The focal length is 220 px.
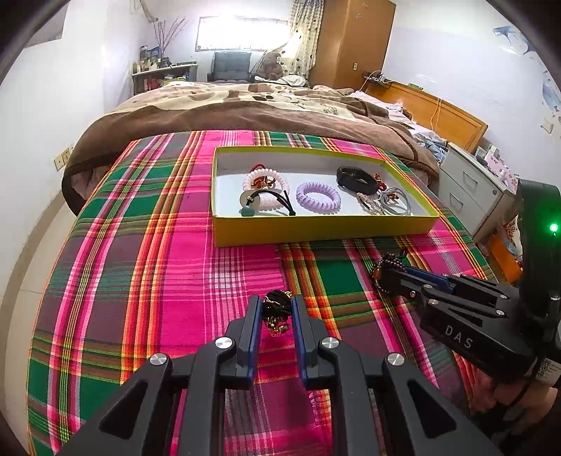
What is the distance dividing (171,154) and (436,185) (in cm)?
120.3

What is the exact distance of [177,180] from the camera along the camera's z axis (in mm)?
249

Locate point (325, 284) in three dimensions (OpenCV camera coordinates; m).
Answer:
(0.040, 0.032, 0.175)

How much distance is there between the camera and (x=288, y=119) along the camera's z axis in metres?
0.72

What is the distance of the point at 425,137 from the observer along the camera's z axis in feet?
3.28

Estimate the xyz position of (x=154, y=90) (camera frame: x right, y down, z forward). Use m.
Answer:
(-0.691, -0.869, 0.822)

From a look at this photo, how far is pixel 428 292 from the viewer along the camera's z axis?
11.6 centimetres

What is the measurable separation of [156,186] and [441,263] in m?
0.38

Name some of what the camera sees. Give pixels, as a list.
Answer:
- black-and-gold chain (276, 309)

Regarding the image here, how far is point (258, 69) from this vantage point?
6.418ft

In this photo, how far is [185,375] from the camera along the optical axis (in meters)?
0.06

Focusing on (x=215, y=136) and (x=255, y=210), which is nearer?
(x=255, y=210)

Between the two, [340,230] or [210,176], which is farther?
[210,176]

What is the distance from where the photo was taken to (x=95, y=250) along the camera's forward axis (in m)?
0.15

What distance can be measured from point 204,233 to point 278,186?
0.12 m

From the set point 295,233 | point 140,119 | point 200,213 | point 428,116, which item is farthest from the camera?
point 428,116

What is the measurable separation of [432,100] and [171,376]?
199.0cm

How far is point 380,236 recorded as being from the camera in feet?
0.74
